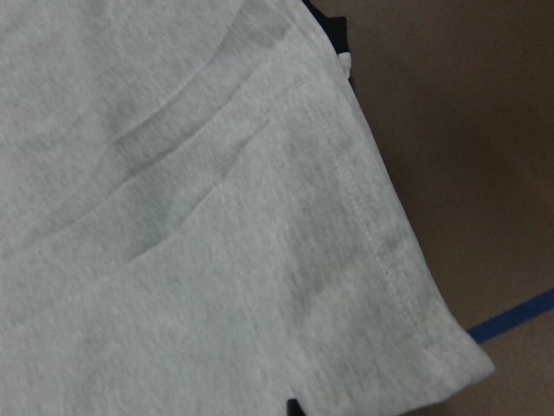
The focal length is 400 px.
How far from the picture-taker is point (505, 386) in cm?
21.6

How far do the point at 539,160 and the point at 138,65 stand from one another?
0.236 meters

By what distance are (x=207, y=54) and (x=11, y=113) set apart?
0.435ft

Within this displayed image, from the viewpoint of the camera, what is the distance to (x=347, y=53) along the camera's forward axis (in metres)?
0.226

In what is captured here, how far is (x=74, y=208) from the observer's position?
246mm

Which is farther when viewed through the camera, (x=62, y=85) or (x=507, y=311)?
(x=62, y=85)

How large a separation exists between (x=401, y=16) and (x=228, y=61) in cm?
10.1

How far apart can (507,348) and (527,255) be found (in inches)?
2.04

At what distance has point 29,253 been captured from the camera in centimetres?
25.0

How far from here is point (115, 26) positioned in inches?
9.58

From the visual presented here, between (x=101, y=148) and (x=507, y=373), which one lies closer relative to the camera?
(x=507, y=373)

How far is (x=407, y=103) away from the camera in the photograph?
0.729ft

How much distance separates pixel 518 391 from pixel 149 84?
0.275m

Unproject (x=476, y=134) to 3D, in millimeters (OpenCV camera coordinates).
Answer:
(108, -39, 217)

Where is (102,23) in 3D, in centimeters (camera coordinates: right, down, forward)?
(-10.8, -11.2, 24.5)

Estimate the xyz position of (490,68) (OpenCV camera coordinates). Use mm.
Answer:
(115, -74, 216)

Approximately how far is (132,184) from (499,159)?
208 millimetres

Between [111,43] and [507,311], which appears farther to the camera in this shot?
[111,43]

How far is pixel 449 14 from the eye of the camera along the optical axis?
0.718 feet

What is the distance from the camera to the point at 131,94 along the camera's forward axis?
0.245 m

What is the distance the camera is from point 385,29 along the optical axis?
223mm
